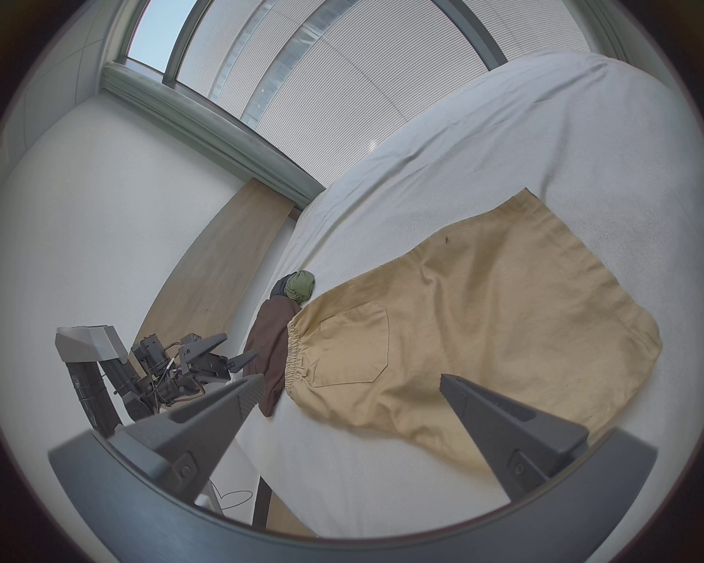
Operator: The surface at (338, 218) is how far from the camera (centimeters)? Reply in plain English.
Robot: In this image, the depth of the surface at (338, 218) is roughly 64.6cm.
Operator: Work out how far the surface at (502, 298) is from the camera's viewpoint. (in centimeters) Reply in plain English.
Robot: The range from the camera to the surface at (502, 298) is 17.4cm.
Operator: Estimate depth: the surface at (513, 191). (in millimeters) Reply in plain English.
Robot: The surface at (513, 191) sits 209mm from the camera.
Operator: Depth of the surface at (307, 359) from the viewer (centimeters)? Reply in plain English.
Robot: The surface at (307, 359) appears at a camera distance of 32.6cm.
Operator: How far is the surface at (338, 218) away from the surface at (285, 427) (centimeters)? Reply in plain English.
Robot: Measured point to point, the surface at (338, 218) and the surface at (285, 427) are 62.1cm apart.
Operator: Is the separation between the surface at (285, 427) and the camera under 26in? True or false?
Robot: true
